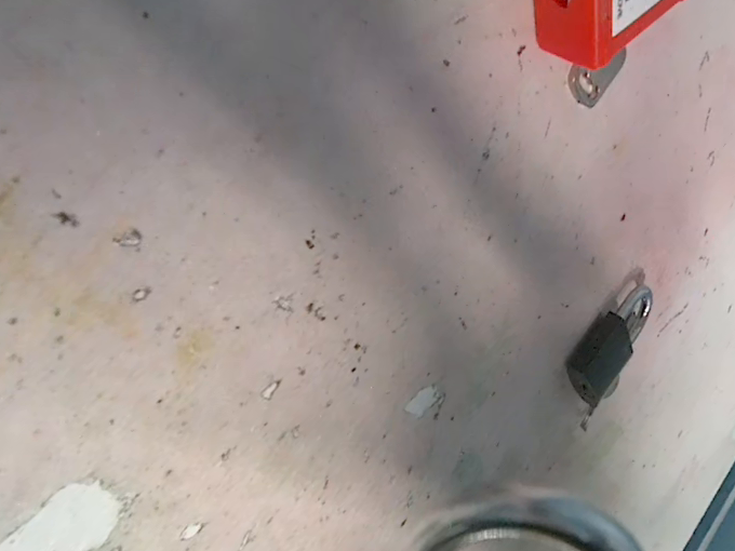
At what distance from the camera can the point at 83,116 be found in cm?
12.7

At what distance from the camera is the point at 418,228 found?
190 millimetres

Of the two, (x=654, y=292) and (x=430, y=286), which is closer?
(x=430, y=286)

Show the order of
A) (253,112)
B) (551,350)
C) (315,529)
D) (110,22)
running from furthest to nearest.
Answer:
1. (551,350)
2. (315,529)
3. (253,112)
4. (110,22)

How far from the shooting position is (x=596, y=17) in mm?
169

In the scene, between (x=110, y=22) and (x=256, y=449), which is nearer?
(x=110, y=22)

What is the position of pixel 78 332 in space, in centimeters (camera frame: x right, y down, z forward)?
(-4.8, 1.0, 14.2)

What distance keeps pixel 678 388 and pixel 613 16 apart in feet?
0.968

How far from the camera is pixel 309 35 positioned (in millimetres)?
146

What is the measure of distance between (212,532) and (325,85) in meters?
0.104

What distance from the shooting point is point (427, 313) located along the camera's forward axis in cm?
20.8

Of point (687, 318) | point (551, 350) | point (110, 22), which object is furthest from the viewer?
point (687, 318)

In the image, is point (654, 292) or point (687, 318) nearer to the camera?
point (654, 292)

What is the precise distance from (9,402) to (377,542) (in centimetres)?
13.5

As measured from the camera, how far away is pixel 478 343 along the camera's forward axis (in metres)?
0.232

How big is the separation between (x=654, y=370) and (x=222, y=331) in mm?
271

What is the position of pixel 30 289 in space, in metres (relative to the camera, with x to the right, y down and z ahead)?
(-0.052, 0.002, 0.133)

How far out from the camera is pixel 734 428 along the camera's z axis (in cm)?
57.5

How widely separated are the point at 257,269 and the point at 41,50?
0.187 feet

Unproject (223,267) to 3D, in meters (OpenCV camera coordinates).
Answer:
(-0.027, -0.001, 0.156)

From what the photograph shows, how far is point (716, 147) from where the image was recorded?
0.298 metres

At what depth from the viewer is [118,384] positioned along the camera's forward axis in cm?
15.2

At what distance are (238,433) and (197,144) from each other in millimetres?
68
